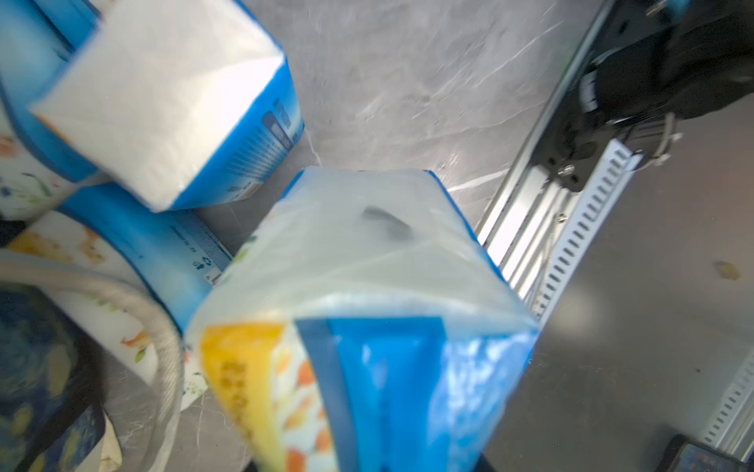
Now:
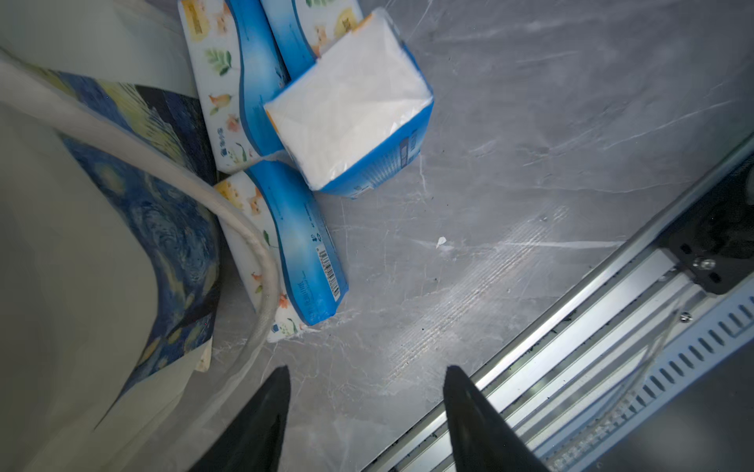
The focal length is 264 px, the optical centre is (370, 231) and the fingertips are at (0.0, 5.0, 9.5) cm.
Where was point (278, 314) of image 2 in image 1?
[185, 368]
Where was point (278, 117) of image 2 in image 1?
[62, 121]
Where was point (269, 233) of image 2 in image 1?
[129, 279]
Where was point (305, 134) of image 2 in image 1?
[118, 137]
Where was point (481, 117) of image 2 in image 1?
[359, 75]
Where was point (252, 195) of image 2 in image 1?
[82, 240]
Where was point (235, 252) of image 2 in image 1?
[84, 321]
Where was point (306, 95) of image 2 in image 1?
[97, 80]
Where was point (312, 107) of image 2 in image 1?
[113, 96]
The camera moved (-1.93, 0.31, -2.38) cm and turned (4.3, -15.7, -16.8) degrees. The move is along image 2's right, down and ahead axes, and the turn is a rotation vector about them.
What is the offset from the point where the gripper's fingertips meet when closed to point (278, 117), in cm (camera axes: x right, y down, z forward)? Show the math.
Match in image 1: (62, 121)
Lens distortion: small
Without the rotation = (62, 121) rotated by (-4.3, 15.7, 16.8) degrees = (229, 108)
Shift in x = 229 − 278 = -49 px
Pixels from centre = 229 − 370 = -141 px
Depth = (focal length × move right − pixels from centre × move ahead) / shift = (264 × (-1.93) − (-141) × (-2.38)) / (-49) = (-509.52 − 335.58) / (-49) = -845.1 / (-49) = 17.2 cm
Right of the camera ≈ -6.0 cm
Down from the camera ≈ -7.0 cm
Offset = (right, down, depth) − fingertips = (-6.0, -7.0, 17.2) − (0.0, 5.0, 9.5) = (-6.0, -12.0, 7.7) cm
Between the fingers? no
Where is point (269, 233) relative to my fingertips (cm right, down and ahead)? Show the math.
Match in image 1: (129, 279)
Lens distortion: small
Without the rotation = (129, 279) rotated by (-4.3, 15.7, 16.8) degrees = (230, 239)
Shift in x = 230 − 269 = -39 px
Pixels from centre = 230 − 370 = -140 px
Depth = (focal length × move right − pixels from centre × move ahead) / shift = (264 × (-1.93) − (-140) × (-2.38)) / (-39) = (-509.52 − 333.2) / (-39) = -842.72 / (-39) = 21.6 cm
Right of the camera = (x − centre x) × depth / focal length = (269 − 370) × 21.6 / 264 = -8.3 cm
Down from the camera = (y − centre y) × depth / focal length = (233 − 231) × 21.6 / 264 = 0.2 cm
Offset = (right, down, depth) − fingertips = (-8.3, 0.2, 21.6) − (0.0, 5.0, 9.5) = (-8.3, -4.8, 12.1) cm
Between the fingers? no
